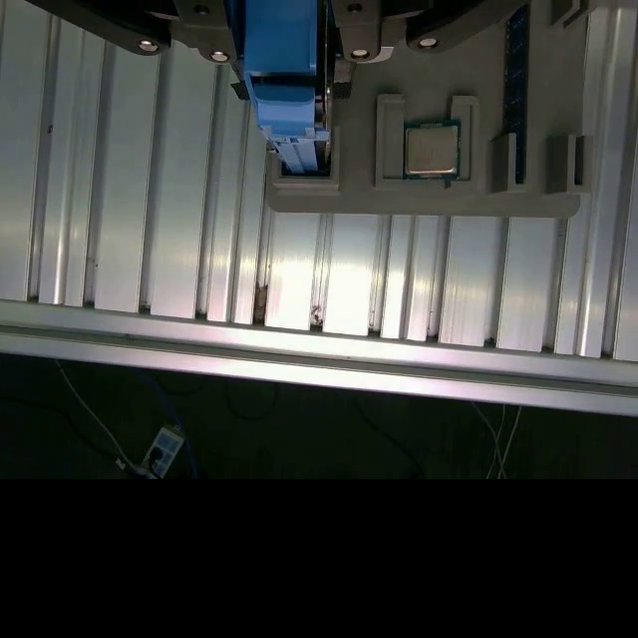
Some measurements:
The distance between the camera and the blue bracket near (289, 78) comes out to 4.7 in.
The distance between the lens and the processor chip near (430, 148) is 9.9 in.
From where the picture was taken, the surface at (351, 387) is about 10.7 in away.
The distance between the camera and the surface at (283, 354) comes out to 11.0 in.
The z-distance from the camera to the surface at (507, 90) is 10.0 in.
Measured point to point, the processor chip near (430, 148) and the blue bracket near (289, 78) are 6.0 in apart.
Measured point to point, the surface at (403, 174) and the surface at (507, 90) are 3.4 in apart.
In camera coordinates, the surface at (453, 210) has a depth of 10.2 in.
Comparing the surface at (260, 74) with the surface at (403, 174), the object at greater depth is the surface at (403, 174).
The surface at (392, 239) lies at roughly 10.7 in from the camera.
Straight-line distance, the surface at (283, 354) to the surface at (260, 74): 8.2 in.
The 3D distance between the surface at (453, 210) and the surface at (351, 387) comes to 5.5 in.
